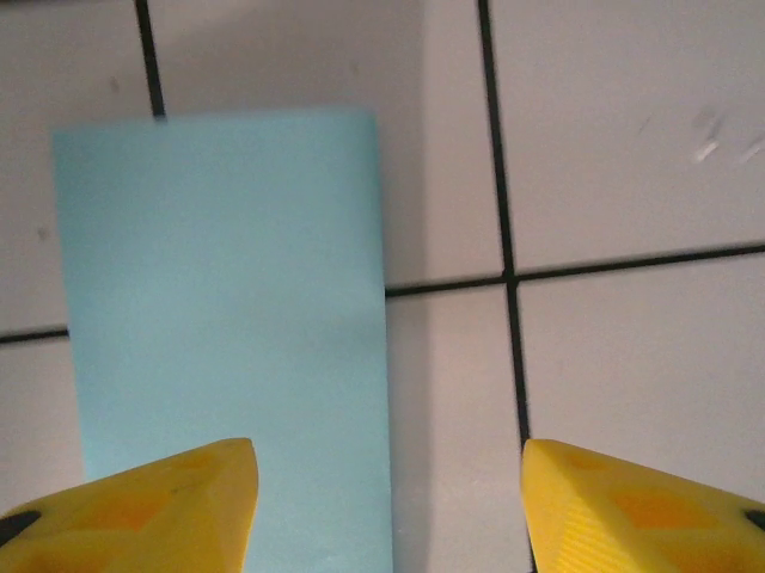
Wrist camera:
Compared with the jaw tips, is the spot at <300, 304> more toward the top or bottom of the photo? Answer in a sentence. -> The spot at <300, 304> is nearer the top of the photo than the jaw tips.
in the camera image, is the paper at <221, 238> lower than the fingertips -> No.
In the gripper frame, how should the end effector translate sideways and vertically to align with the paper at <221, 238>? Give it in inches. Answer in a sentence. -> The in-plane displacement from the gripper axis to the paper at <221, 238> amounts to 2.0 in to the left and 0.9 in up.
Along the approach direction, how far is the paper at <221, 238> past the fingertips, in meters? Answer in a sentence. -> The paper at <221, 238> lies ahead of the gripper tips, along the gripper axis, by 0.068 m.
